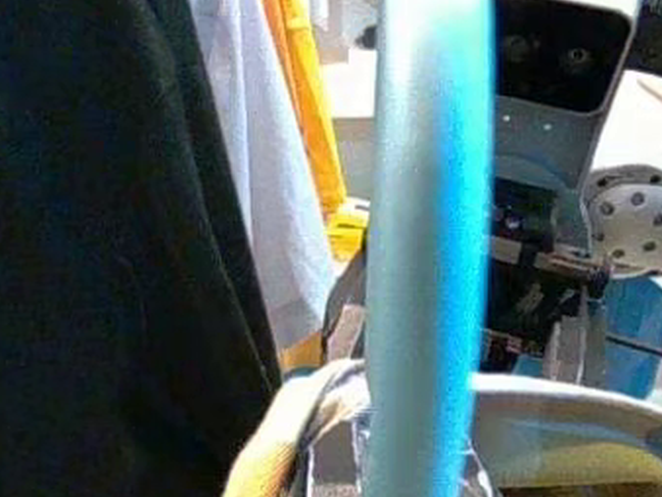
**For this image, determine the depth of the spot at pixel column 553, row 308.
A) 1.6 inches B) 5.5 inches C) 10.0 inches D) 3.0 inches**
C) 10.0 inches

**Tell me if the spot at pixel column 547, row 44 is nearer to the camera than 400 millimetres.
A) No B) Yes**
B) Yes

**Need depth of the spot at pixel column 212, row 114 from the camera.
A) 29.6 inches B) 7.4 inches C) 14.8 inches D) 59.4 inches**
C) 14.8 inches

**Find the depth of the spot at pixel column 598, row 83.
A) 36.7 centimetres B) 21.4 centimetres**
B) 21.4 centimetres

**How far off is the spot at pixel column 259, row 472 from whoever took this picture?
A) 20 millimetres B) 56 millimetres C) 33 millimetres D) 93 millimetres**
D) 93 millimetres

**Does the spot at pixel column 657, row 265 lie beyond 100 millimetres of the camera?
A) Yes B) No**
A) Yes

